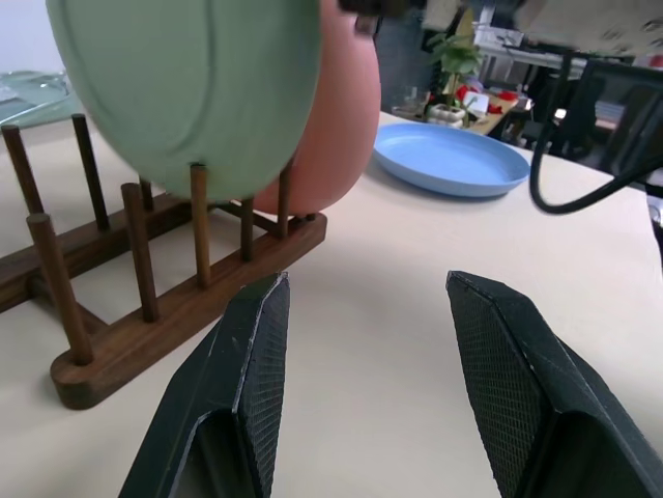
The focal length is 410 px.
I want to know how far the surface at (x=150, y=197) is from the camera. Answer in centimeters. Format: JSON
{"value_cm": 30.4}
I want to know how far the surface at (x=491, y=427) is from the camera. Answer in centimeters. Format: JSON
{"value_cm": 7.7}
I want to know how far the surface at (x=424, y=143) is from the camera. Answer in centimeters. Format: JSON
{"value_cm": 56.3}
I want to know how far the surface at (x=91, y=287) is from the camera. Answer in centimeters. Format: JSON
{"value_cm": 25.6}
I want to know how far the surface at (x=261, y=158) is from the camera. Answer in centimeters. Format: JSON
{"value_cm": 19.9}
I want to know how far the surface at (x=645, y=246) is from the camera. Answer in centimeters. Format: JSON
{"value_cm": 40.1}
